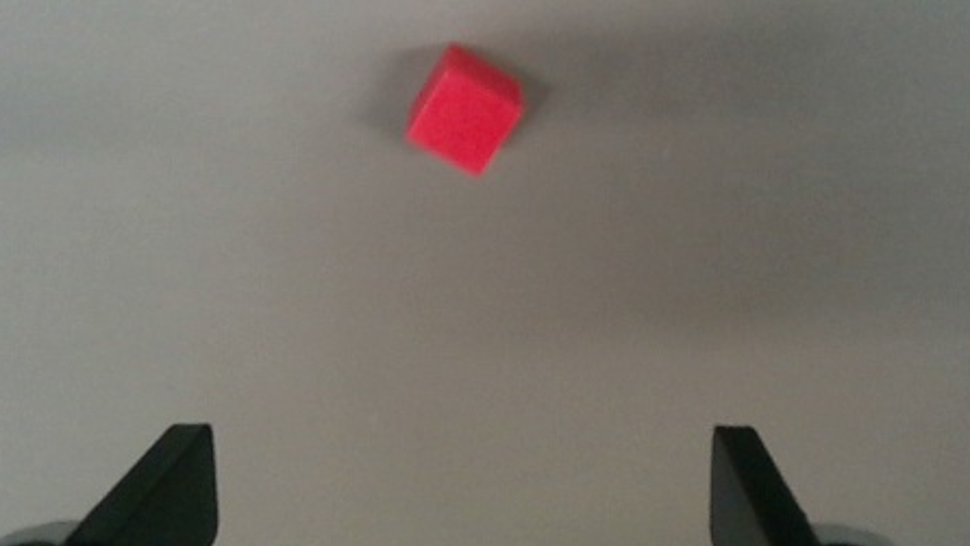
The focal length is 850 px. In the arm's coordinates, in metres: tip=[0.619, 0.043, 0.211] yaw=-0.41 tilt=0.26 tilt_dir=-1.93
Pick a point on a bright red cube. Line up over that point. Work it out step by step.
Bright red cube: pixel (464, 114)
Spot straight below the gripper: (483, 154)
Offset right in the picture ≈ -0.008 m
Offset up in the picture ≈ 0.017 m
Picture right, in the arm's axes = (cos(yaw), sin(yaw)) = (cos(-0.41), sin(-0.41)) = (0.917, -0.399)
Picture up, in the arm's axes = (-sin(yaw), cos(yaw)) = (0.399, 0.917)
Move = offset right × picture right + offset up × picture up = -0.008 × (0.917, -0.399) + 0.017 × (0.399, 0.917) = (-0.001, 0.019) m
New position = tip + move = (0.619, 0.043) + (-0.001, 0.019) = (0.618, 0.062) m
Distance to move = √((-0.001)² + 0.019²) = 0.019 m
Lined up before the move (within 0.02 m)? 0.019 < 0.02, so yes
